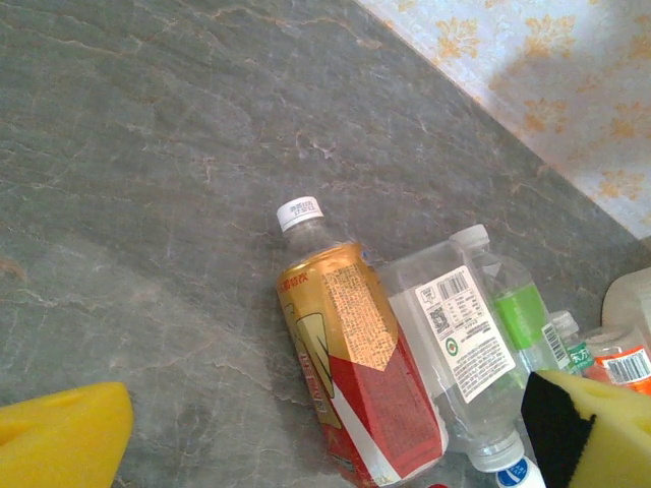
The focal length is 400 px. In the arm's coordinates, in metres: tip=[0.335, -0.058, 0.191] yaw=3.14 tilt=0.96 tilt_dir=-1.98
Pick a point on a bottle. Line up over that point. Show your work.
Bottle: pixel (519, 304)
Spot straight below the gripper: (185, 407)
Offset right in the picture ≈ 0.237 m
Offset up in the picture ≈ 0.075 m
Picture right, in the arm's axes = (cos(yaw), sin(yaw)) = (cos(3.14), sin(3.14)) = (-1.000, 0.002)
Picture up, in the arm's axes = (-sin(yaw), cos(yaw)) = (-0.002, -1.000)
Move = offset right * picture right + offset up * picture up = 0.237 * (-1.000, 0.002) + 0.075 * (-0.002, -1.000) = (-0.237, -0.075) m
Goal = tip + move = (0.335, -0.058) + (-0.237, -0.075) = (0.098, -0.133) m
Distance to move = sqrt((-0.237)^2 + (-0.075)^2) = 0.249 m
Lined up already (within 0.02 m)? 0.249 >= 0.02, so no
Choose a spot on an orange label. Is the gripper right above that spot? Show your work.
Orange label: pixel (627, 368)
Spot straight below the gripper: (185, 407)
Offset right in the picture ≈ 0.372 m
Offset up in the picture ≈ 0.032 m
Picture right, in the arm's axes = (cos(yaw), sin(yaw)) = (cos(3.14), sin(3.14)) = (-1.000, 0.002)
Picture up, in the arm's axes = (-sin(yaw), cos(yaw)) = (-0.002, -1.000)
Move = offset right * picture right + offset up * picture up = 0.372 * (-1.000, 0.002) + 0.032 * (-0.002, -1.000) = (-0.372, -0.031) m
Goal = tip + move = (0.335, -0.058) + (-0.372, -0.031) = (-0.037, -0.089) m
Distance to move = sqrt((-0.372)^2 + (-0.031)^2) = 0.373 m
Lined up (within 0.02 m)? 0.373 >= 0.02, so no
